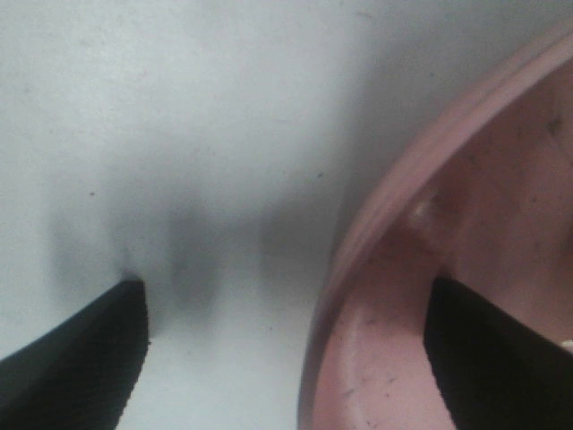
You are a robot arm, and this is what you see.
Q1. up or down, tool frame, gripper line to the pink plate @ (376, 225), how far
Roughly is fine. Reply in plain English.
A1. Nudge it 3 centimeters up.

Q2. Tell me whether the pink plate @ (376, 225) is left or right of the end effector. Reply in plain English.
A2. Easy: right.

